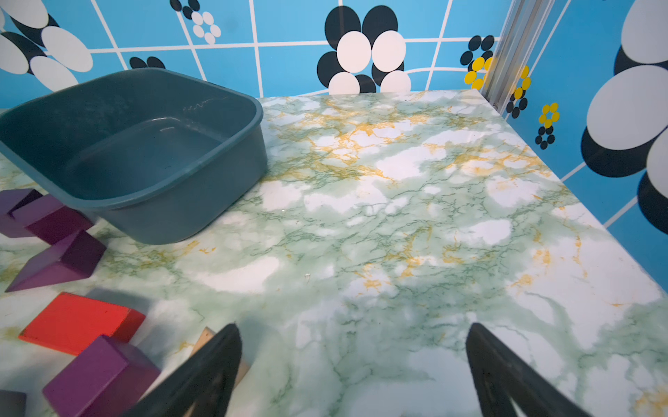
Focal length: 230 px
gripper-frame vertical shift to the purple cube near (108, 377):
4.3 centimetres down
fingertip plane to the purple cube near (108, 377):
0.9 centimetres
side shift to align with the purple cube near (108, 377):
12.7 centimetres left
